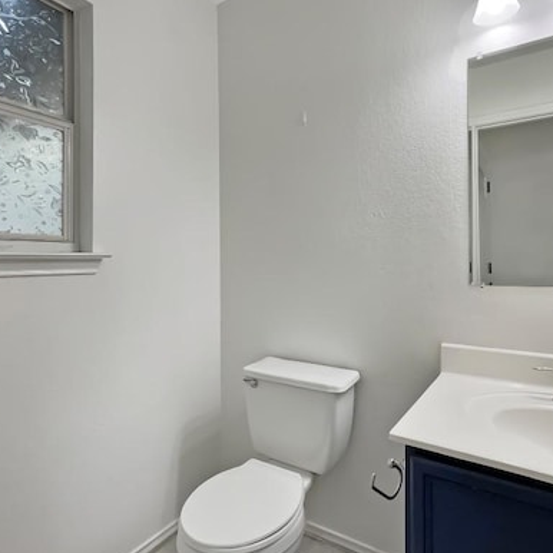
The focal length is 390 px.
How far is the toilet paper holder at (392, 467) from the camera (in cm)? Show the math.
Endpoints: (390, 458), (390, 501)
True size: about 15.6 cm
Size in the image = 501 - 458 = 43 px
Distance = focal length * true size / size in the image = 390 * 15.6 / 43 = 141.5 cm
